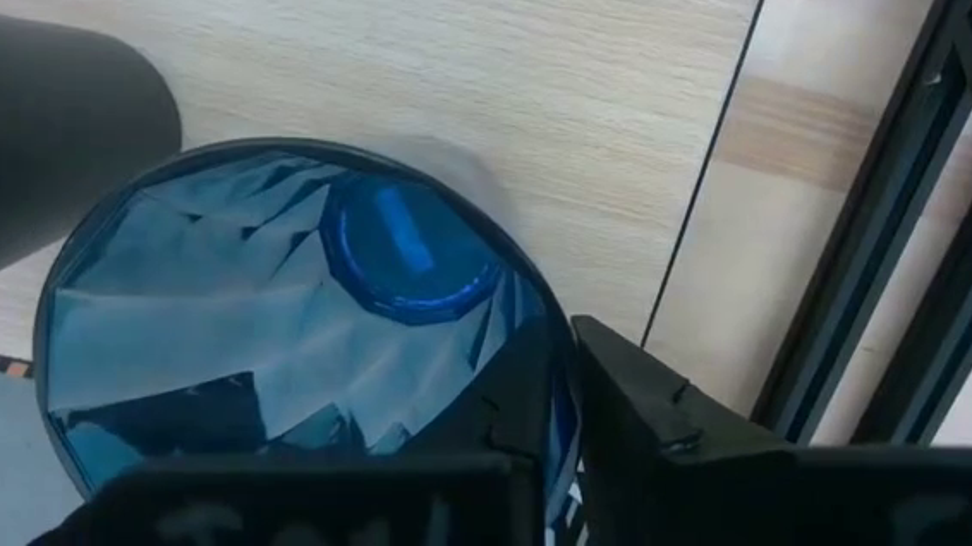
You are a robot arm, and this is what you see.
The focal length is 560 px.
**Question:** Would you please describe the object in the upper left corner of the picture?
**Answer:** It is a dark grey, cylinder-shaped object with a rounded end.

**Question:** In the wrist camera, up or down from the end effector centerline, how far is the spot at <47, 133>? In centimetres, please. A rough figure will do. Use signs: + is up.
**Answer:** 3

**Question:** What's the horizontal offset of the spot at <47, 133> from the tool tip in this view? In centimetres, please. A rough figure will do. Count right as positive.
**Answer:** -12

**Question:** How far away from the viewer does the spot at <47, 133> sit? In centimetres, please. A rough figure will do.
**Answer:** 13

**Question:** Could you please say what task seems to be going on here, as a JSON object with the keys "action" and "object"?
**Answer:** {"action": "gripping or reaching for the rim", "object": "round container with a blue liner"}

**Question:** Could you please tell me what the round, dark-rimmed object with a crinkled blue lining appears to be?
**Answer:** A lined bin

